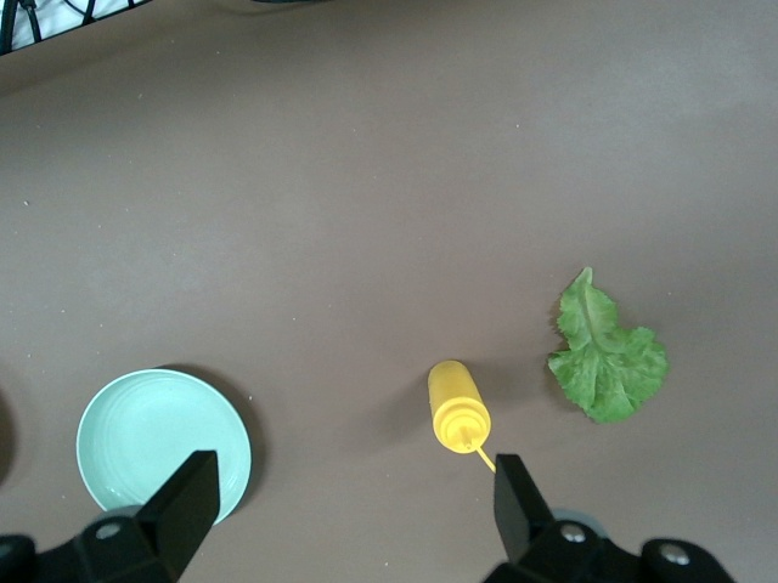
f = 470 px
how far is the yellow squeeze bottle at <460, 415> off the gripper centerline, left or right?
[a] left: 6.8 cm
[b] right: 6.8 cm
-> b
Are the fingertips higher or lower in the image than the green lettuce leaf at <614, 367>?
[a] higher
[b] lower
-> b
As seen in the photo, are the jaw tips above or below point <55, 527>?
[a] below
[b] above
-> b
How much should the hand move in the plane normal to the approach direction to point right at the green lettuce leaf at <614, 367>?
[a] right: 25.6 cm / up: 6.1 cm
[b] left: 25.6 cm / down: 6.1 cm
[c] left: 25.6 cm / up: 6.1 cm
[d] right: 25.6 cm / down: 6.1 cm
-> d
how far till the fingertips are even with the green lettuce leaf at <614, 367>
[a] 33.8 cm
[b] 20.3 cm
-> a
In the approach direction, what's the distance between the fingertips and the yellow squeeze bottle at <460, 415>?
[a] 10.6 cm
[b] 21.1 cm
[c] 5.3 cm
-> b
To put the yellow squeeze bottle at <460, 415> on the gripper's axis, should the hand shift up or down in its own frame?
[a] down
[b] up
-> a
